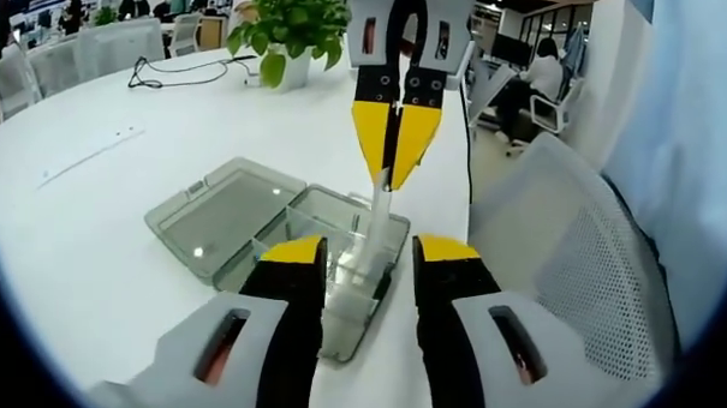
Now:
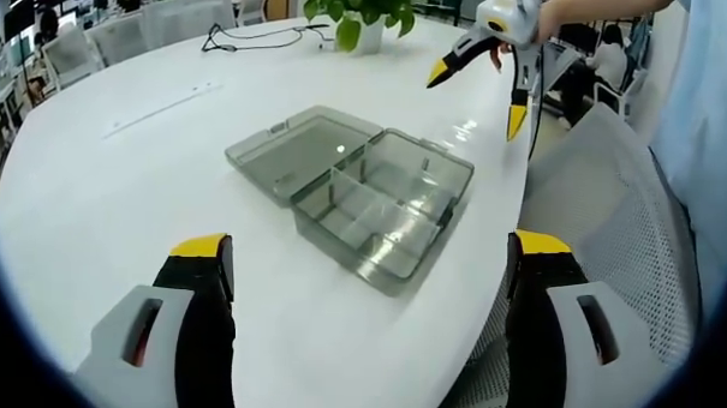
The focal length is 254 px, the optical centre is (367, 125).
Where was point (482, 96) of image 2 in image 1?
hidden
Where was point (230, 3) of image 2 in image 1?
[159, 31]
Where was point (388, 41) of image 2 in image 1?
[315, 74]
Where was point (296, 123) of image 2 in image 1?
[215, 179]
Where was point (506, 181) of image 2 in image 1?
[447, 224]
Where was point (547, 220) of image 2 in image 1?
[496, 260]
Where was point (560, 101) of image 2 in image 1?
[496, 116]
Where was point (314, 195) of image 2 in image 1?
[237, 270]
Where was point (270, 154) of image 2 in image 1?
[190, 220]
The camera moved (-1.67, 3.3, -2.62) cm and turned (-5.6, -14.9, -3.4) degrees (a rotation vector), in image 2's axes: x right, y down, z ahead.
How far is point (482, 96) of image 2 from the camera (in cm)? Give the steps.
In image 1: hidden, so can't triangulate
Depth ≈ 56.5 cm
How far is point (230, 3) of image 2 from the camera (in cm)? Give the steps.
In image 1: (159, 31)
Lens distortion: too large to triangulate
Depth ≈ 98.9 cm
